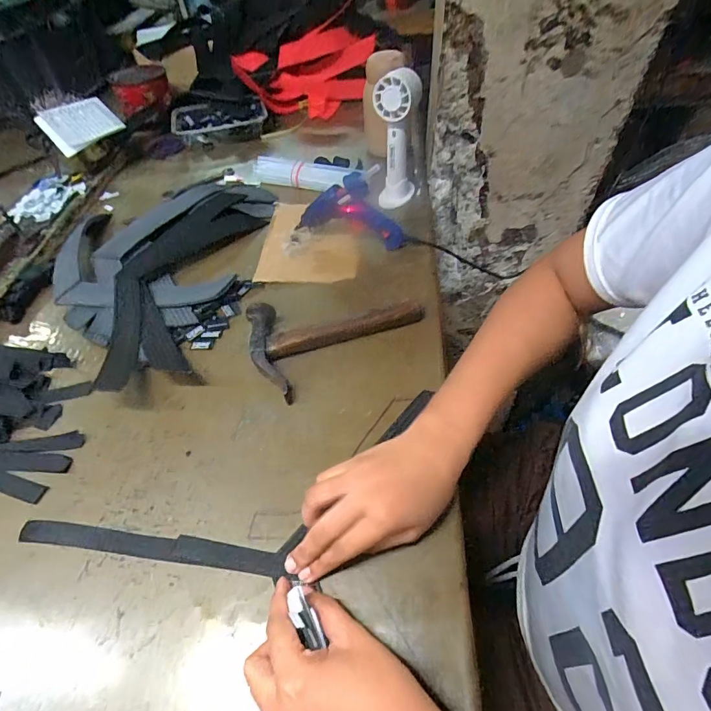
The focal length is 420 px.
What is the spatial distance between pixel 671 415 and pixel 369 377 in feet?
0.867

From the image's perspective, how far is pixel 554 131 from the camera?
0.492 m

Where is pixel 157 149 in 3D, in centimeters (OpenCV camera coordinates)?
(-41.0, -42.5, 87.1)

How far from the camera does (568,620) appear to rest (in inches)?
11.30

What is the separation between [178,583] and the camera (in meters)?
0.322

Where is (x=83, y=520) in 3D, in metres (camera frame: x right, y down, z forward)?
(-0.230, 0.139, 0.355)

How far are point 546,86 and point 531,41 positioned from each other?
4.7cm

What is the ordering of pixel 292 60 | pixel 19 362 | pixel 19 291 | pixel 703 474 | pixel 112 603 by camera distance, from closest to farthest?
pixel 703 474, pixel 112 603, pixel 19 362, pixel 19 291, pixel 292 60

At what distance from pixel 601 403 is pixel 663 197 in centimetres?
14.6

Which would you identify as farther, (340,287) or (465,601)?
(340,287)

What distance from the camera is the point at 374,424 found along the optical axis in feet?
1.306

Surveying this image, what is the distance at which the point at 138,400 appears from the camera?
17.03 inches

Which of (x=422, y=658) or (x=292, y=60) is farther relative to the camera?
(x=292, y=60)

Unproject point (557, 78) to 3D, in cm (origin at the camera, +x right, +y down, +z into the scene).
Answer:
(21.4, -29.4, 44.6)

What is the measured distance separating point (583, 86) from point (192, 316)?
49.9 cm

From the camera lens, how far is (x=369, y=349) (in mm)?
461

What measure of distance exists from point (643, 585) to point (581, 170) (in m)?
0.486

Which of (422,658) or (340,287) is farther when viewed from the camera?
(340,287)

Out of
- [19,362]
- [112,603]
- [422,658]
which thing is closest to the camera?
[422,658]

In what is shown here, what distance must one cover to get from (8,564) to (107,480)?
3.45 inches

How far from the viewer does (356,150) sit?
2.494 feet

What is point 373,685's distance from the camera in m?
0.230

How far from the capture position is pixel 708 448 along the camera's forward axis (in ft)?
0.666
